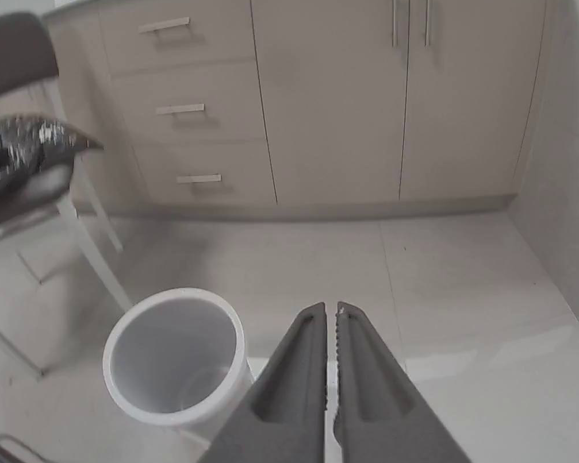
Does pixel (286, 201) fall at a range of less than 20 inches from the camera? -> no
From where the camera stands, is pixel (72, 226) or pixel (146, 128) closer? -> pixel (72, 226)
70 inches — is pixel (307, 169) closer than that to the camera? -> yes
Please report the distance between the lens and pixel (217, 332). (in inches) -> 22.9
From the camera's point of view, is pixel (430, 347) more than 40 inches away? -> no
